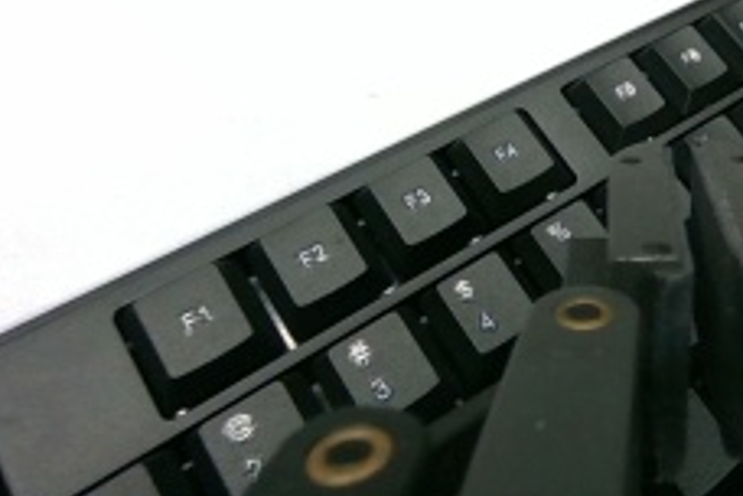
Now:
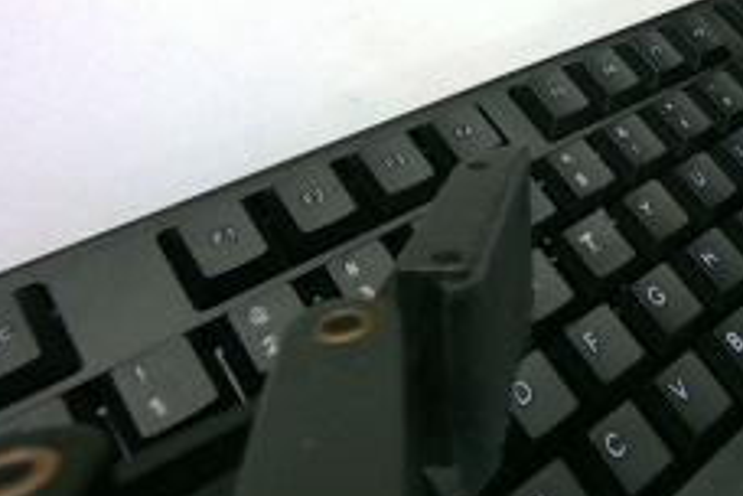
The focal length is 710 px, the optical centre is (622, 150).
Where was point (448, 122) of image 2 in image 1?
[484, 138]
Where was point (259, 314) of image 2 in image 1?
[240, 426]
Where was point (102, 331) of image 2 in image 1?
[40, 456]
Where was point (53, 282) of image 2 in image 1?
out of view
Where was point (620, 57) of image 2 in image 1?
[703, 36]
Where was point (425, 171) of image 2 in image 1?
[456, 211]
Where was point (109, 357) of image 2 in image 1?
[47, 494]
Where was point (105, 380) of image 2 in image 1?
out of view
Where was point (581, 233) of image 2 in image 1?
hidden
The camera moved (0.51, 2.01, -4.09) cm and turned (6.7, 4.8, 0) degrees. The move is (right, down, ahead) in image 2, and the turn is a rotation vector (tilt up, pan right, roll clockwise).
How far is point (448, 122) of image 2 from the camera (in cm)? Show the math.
In image 1: (484, 138)
Lens distortion: small
Without the rotation = (484, 138) rotated by (-6.7, -4.8, 0) degrees = (420, 222)
Disparity in y = 222 - 122 = 100 px
Pixels from centre = 222 - 150 = 72 px
Depth = (focal length * move down - pixels from centre * move ahead) / disparity = (710 * 2.01 - 72 * (-4.09)) / 100 = (1427.1 - (-294.48)) / 100 = 1721.58 / 100 = 17.2 cm
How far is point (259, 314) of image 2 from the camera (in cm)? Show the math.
In image 1: (240, 426)
Lens distortion: small
Without the rotation = (240, 426) rotated by (-6.7, -4.8, 0) degrees = (134, 545)
Disparity in y = 545 - 314 = 231 px
Pixels from centre = 545 - 150 = 395 px
Depth = (focal length * move down - pixels from centre * move ahead) / disparity = (710 * 2.01 - 395 * (-4.09)) / 231 = (1427.1 - (-1615.55)) / 231 = 3042.65 / 231 = 13.2 cm
